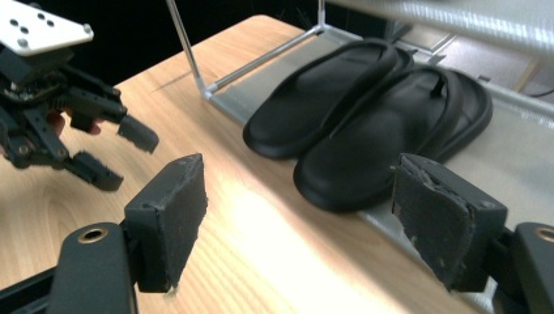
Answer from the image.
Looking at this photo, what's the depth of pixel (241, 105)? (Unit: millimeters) 399
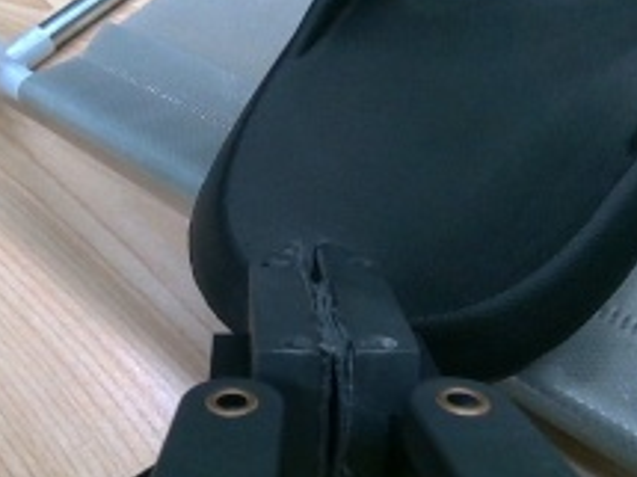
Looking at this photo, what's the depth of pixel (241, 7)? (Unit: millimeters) 231
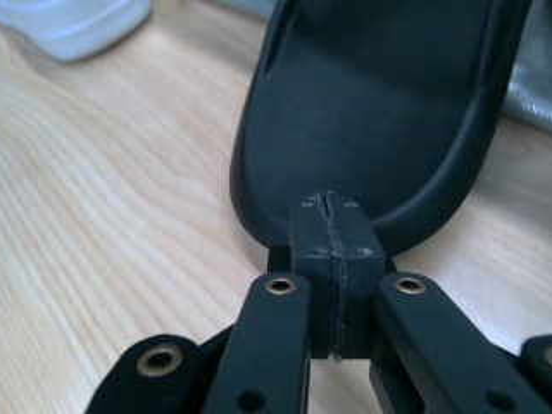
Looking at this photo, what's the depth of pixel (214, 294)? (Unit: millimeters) 140
